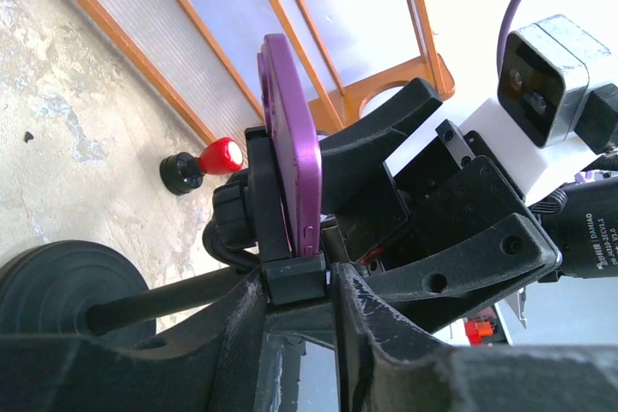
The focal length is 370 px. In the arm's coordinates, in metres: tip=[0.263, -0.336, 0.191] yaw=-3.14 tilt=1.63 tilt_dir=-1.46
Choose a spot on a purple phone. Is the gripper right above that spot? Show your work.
Purple phone: pixel (288, 118)
Going straight down, the gripper lands at: (13, 368)
Offset right in the picture ≈ -0.059 m (as if seen from straight overhead; perspective puts the point's pixel right of the landing spot)
Offset up in the picture ≈ 0.004 m
Picture right, in the arm's axes = (cos(yaw), sin(yaw)) = (cos(-3.14), sin(-3.14)) = (-1.000, -0.002)
Picture up, in the arm's axes = (-sin(yaw), cos(yaw)) = (0.002, -1.000)
Move = offset right · picture right + offset up · picture up = -0.059 · (-1.000, -0.002) + 0.004 · (0.002, -1.000) = (0.059, -0.004) m
New position = tip + move = (0.263, -0.336) + (0.059, -0.004) = (0.322, -0.340) m
Length of the move = √(0.059² + (-0.004)²) = 0.059 m
Lined up (within 0.02 m)? 0.059 ≥ 0.02, so no
